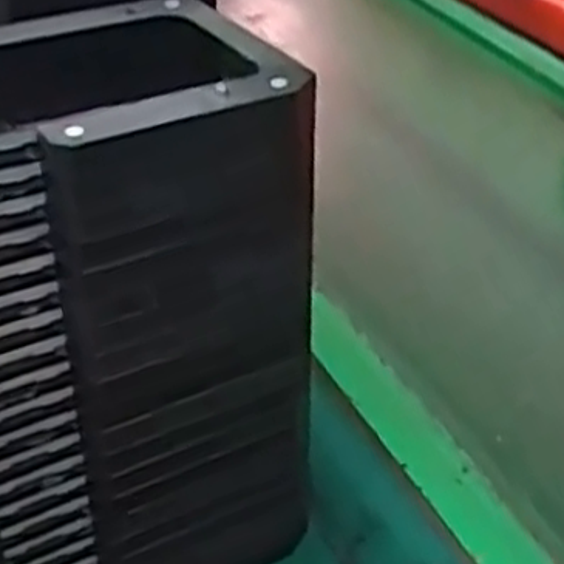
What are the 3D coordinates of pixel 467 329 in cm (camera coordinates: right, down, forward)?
(19.5, 5.0, 108.0)

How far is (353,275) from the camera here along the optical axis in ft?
3.987

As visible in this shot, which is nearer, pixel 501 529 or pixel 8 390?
pixel 8 390

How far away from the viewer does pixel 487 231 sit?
1.110m

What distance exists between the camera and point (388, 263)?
118.9 centimetres

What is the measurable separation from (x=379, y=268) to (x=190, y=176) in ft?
2.768

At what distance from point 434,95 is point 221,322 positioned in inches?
34.33

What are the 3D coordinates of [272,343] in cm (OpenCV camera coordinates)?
(-0.4, 2.5, 41.6)

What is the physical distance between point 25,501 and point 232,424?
0.089 m

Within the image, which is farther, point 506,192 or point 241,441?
point 506,192

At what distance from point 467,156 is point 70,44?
805mm

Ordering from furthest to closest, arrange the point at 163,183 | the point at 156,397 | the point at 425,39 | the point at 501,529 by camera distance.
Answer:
the point at 425,39 > the point at 501,529 > the point at 156,397 > the point at 163,183

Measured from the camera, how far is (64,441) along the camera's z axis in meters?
0.415

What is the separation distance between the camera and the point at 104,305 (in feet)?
1.244

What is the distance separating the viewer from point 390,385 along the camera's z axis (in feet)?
2.008

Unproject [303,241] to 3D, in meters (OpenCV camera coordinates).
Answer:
(0.008, -0.016, 0.400)

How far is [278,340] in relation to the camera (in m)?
0.418

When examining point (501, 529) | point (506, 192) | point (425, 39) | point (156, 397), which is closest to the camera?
point (156, 397)

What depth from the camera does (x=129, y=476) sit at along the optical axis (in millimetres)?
419

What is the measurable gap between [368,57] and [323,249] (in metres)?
0.243

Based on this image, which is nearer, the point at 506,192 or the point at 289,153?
the point at 289,153

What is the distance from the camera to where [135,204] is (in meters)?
0.363

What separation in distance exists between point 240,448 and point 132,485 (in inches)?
1.93
